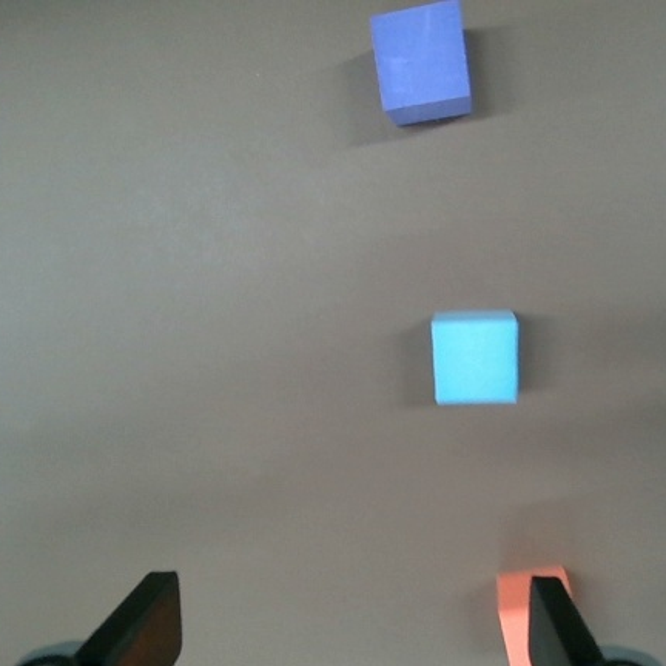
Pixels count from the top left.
end effector tip to the purple block @ 424,60 distance	35 cm
pre-approach TCP alignment for the orange block @ 517,617	right by 11 cm / down by 18 cm
the orange block @ 517,617 distance from viewpoint	48 cm
